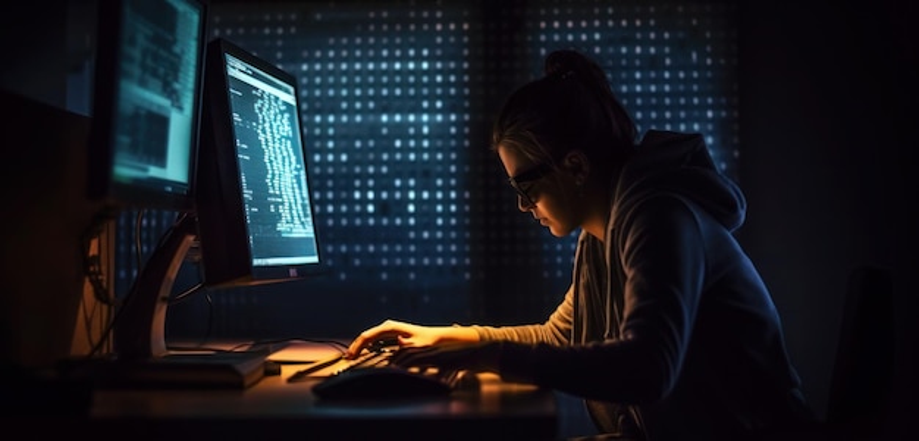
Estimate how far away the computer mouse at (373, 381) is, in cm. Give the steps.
Edge pixels: (311, 388), (452, 385)
Actual span ~ 18.2 cm
Span in pixels = sqrt((452 - 311)**2 + (388 - 385)**2) = 141 px
Focal length ~ 890 px
Depth = focal length * actual span / span in pixels = 890 * 18.2 / 141 = 114.9 cm
